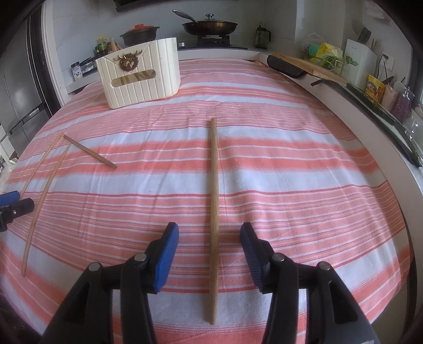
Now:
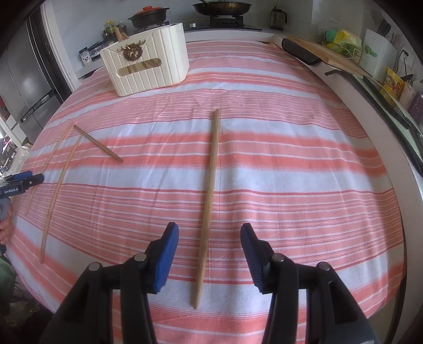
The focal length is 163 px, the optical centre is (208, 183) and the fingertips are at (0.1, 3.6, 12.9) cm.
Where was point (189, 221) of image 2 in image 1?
[194, 226]
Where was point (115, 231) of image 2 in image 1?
[108, 241]
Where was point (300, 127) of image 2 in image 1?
[294, 133]
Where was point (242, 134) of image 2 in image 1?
[240, 139]
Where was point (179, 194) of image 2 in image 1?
[180, 198]
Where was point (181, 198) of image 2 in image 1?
[183, 203]
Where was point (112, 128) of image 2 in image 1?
[104, 136]
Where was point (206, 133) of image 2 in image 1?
[204, 140]
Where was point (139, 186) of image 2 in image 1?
[135, 192]
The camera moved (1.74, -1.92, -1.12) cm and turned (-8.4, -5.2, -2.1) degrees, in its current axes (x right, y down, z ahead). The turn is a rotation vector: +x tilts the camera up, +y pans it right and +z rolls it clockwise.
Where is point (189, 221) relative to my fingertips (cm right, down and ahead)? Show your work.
In image 1: (194, 226)
Lens distortion: small
Without the rotation = (194, 226) rotated by (8.4, 5.2, 2.1) degrees = (208, 201)
Parallax in y = 201 - 221 = -20 px
Pixels from centre = 201 - 183 = 18 px
Depth = (focal length × move down - pixels from centre × move ahead) / parallax = (163 × (-1.92) - 18 × (-1.12)) / (-20) = (-312.96 - (-20.16)) / (-20) = -292.8 / (-20) = 14.6 cm
Right of the camera = (x - centre x) × depth / focal length = (189 - 208) × 14.6 / 163 = -1.7 cm
Down from the camera = (y - centre y) × depth / focal length = (221 - 183) × 14.6 / 163 = 3.4 cm
Offset = (right, down, depth) - fingertips = (-1.7, 3.4, 14.6) - (0.1, 3.6, 12.9) = (-1.8, -0.2, 1.7) cm
Between the fingers? no
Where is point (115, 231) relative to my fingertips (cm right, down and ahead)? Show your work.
In image 1: (108, 241)
Lens distortion: noticeable, but triangulation still works here
Without the rotation = (108, 241) rotated by (8.4, 5.2, 2.1) degrees = (129, 210)
Parallax in y = 210 - 231 = -21 px
Pixels from centre = 210 - 183 = 27 px
Depth = (focal length × move down - pixels from centre × move ahead) / parallax = (163 × (-1.92) - 27 × (-1.12)) / (-21) = (-312.96 - (-30.24)) / (-21) = -282.72 / (-21) = 13.5 cm
Right of the camera ≈ -9.1 cm
Down from the camera ≈ 4.7 cm
Offset = (right, down, depth) - fingertips = (-9.1, 4.7, 13.5) - (0.1, 3.6, 12.9) = (-9.2, 1.1, 0.6) cm
Between the fingers? no
